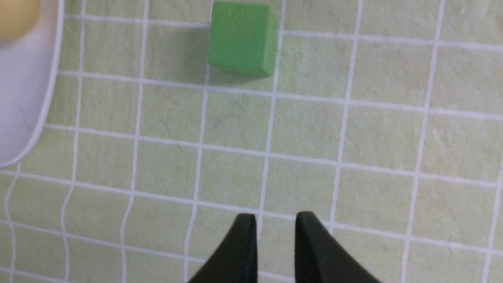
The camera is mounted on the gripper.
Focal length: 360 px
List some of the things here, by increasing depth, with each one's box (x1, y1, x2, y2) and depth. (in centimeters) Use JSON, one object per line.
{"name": "green block", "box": [208, 2, 278, 77], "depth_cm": 20.7}
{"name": "white plate", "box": [0, 0, 64, 168], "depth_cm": 27.1}

